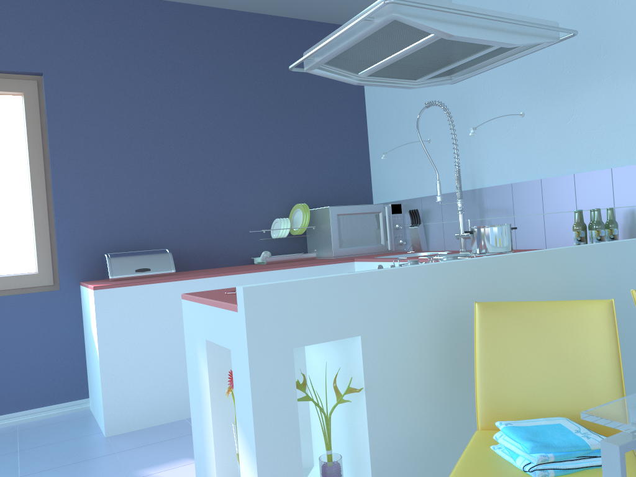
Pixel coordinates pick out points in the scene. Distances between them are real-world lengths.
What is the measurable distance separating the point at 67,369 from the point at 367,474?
227 cm

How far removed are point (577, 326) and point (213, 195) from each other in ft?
8.81

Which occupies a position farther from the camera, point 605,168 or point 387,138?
point 387,138

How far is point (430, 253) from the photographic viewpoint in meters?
3.56

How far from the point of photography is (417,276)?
168cm

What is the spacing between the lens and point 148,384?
2.84m

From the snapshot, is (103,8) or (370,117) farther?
(370,117)

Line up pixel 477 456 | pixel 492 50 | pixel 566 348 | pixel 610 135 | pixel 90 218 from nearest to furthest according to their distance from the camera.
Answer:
pixel 477 456, pixel 566 348, pixel 492 50, pixel 610 135, pixel 90 218

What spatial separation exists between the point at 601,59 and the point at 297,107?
6.70 ft

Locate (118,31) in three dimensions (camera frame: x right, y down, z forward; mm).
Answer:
(-1232, -1278, 3398)

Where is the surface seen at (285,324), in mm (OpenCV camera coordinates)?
(-86, 228, 1461)

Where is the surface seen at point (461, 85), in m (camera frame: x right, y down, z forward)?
(0.88, -0.94, 3.38)

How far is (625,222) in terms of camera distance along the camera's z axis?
253 cm

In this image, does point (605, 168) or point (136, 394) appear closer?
point (605, 168)

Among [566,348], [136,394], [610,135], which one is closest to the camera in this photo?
[566,348]

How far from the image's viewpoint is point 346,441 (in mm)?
1688

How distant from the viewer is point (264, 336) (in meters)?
1.43

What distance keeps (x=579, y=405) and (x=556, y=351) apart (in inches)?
5.4

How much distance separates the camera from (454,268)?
176cm

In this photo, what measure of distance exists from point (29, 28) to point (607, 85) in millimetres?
3104

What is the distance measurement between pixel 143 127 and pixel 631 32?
2.69 metres

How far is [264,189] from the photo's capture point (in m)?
3.84

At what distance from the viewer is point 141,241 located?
3.42m
